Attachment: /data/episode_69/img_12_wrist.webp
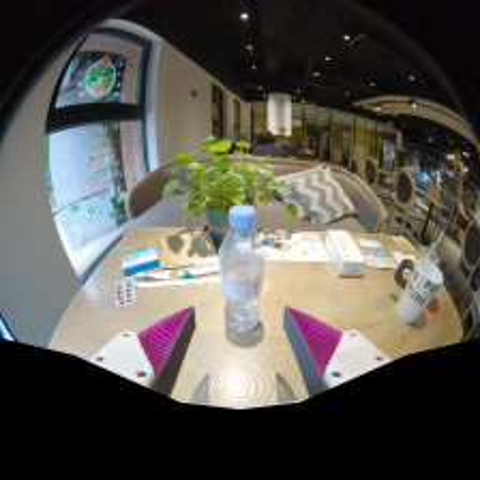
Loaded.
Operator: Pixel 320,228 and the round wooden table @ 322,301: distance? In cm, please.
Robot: 85.6
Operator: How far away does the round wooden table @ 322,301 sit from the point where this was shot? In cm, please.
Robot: 35.6
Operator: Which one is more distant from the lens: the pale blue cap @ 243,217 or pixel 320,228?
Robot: pixel 320,228
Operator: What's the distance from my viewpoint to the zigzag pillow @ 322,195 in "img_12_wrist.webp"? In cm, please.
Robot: 117.1
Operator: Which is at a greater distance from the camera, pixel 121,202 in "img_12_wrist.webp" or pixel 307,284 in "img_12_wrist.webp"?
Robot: pixel 121,202 in "img_12_wrist.webp"
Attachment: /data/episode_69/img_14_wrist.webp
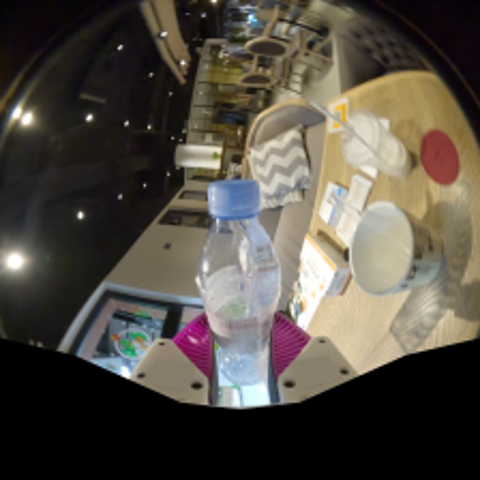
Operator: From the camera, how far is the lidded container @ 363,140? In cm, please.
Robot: 20.0
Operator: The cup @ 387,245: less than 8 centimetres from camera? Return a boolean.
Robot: False
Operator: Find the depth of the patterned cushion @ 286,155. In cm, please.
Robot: 102.7
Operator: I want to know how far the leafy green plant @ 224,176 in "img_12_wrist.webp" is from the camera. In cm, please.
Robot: 44.1
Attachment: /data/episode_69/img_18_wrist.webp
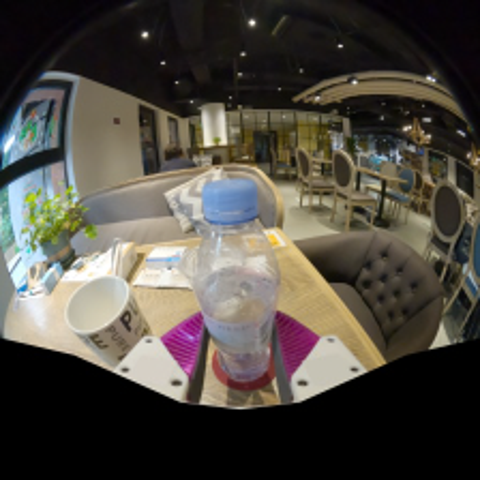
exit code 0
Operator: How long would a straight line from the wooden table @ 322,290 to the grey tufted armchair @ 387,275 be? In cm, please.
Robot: 42.0
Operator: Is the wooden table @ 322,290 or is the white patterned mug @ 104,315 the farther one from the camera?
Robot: wooden table
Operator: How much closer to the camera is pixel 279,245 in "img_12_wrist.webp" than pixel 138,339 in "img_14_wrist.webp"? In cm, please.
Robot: 84.9
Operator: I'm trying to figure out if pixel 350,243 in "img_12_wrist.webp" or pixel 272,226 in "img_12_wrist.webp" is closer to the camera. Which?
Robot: pixel 350,243 in "img_12_wrist.webp"
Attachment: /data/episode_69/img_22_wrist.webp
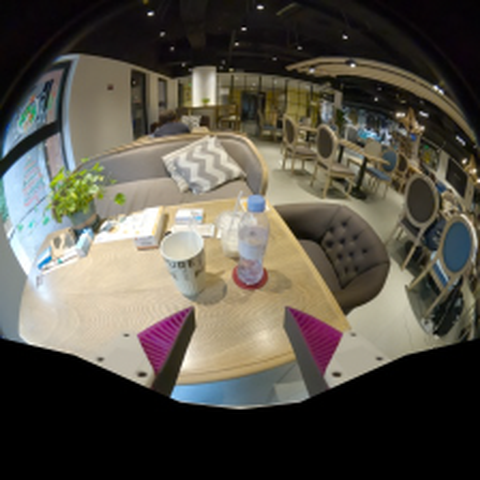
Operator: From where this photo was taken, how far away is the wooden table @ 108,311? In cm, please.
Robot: 34.9
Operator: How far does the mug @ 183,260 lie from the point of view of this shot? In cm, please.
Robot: 32.9
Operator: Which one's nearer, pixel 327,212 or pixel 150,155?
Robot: pixel 327,212
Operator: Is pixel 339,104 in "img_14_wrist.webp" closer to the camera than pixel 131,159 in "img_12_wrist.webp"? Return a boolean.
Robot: True
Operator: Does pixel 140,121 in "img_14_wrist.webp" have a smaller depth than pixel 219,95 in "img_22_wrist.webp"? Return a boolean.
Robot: True
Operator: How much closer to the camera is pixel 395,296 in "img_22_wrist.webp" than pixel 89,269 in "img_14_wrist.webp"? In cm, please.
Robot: 87.4
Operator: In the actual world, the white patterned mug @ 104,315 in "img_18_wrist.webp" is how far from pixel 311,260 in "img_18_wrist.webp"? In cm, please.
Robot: 67.1
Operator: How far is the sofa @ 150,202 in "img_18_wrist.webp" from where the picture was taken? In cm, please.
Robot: 131.4
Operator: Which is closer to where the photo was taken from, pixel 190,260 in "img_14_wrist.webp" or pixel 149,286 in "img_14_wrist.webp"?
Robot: pixel 149,286 in "img_14_wrist.webp"
